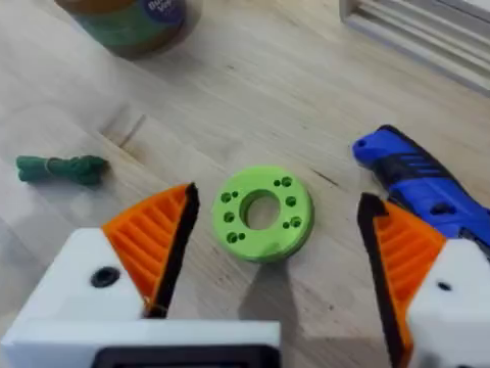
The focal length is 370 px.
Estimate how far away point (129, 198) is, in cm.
38.4
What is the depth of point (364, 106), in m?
0.37
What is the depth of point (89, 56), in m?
0.48
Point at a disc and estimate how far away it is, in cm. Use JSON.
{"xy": [261, 214], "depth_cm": 34.6}
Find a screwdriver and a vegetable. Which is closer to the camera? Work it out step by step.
Screwdriver: pixel (460, 221), depth ≈ 27.1 cm
Vegetable: pixel (61, 168), depth ≈ 38.6 cm
Depths: 27.1 < 38.6
Closer: screwdriver
